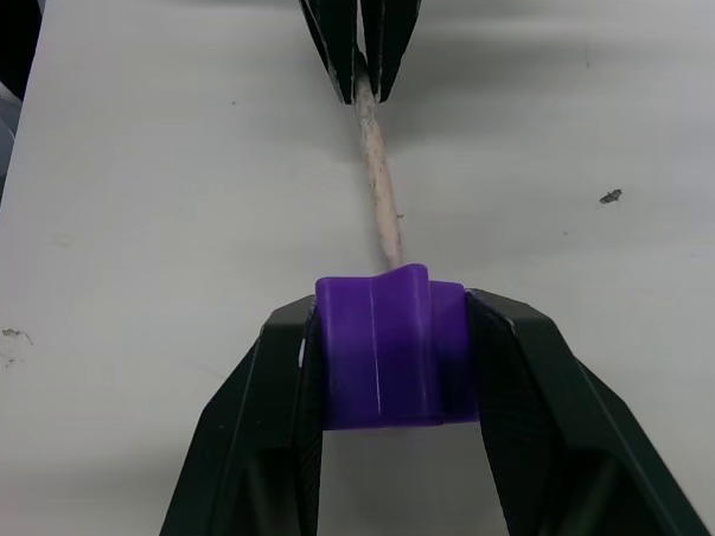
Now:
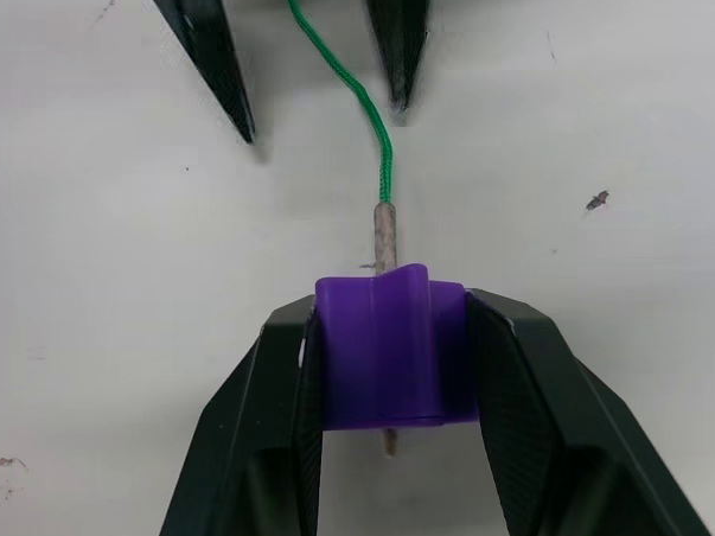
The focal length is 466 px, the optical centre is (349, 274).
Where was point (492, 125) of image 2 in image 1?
[523, 113]
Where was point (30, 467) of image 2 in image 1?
[34, 343]
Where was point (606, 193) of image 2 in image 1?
[619, 192]
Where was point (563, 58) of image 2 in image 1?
[597, 68]
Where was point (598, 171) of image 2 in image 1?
[615, 171]
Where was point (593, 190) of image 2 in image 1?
[608, 187]
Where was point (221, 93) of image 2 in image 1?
moved
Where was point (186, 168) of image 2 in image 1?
[233, 102]
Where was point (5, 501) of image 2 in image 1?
[5, 368]
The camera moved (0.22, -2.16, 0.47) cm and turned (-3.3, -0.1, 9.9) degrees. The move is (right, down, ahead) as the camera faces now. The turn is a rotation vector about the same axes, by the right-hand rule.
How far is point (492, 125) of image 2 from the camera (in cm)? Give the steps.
Match in image 1: (523, 113)
Lens distortion: small
With the camera's turn undone = (523, 113) rotated by (3.3, 0.1, -9.9) degrees = (495, 54)
Shift in y = 54 - 125 = -71 px
Pixels from centre = 54 - 274 = -220 px
Depth = (focal length * move down - pixels from centre * move ahead) / shift = (466 * (-2.16) - (-220) * 0.47) / (-71) = (-1006.56 - (-103.4)) / (-71) = -903.16 / (-71) = 12.7 cm
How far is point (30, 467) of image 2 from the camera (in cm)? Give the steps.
Match in image 1: (34, 343)
Lens distortion: small
With the camera's turn undone = (34, 343) rotated by (3.3, 0.1, -9.9) degrees = (52, 368)
Shift in y = 368 - 467 = -99 px
Pixels from centre = 368 - 274 = 94 px
Depth = (focal length * move down - pixels from centre * move ahead) / shift = (466 * (-2.16) - 94 * 0.47) / (-99) = (-1006.56 - 44.18) / (-99) = -1050.74 / (-99) = 10.6 cm
